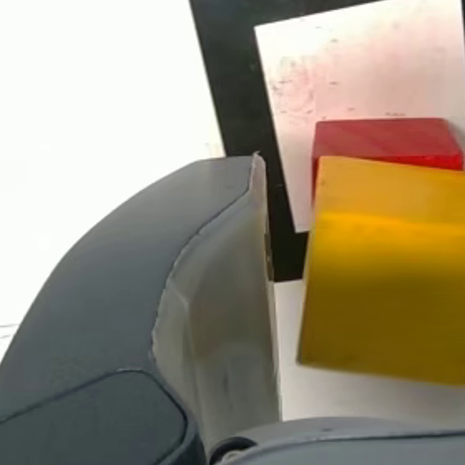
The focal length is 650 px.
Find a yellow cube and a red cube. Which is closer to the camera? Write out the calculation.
Yellow cube: at (402, 271), depth ≈ 13.6 cm
Red cube: at (386, 138), depth ≈ 18.6 cm
Comparison: 13.6 < 18.6
Closer: yellow cube
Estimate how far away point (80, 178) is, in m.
0.225
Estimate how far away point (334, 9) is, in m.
0.193
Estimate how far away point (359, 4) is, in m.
0.192
